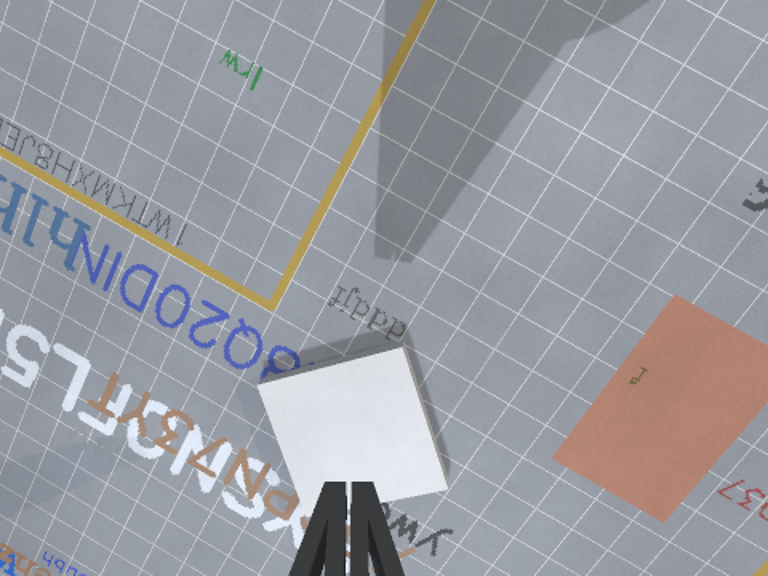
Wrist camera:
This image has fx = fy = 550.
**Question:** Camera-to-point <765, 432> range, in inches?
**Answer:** Around 5.9 inches.

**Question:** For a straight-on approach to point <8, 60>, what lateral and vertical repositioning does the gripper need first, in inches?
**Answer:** The offset is 4.0 inches to the left and 3.4 inches up.

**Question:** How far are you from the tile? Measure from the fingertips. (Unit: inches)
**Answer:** Looks like 1.7 inches.

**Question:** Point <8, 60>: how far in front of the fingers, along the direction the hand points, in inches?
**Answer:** It's 3.2 inches.

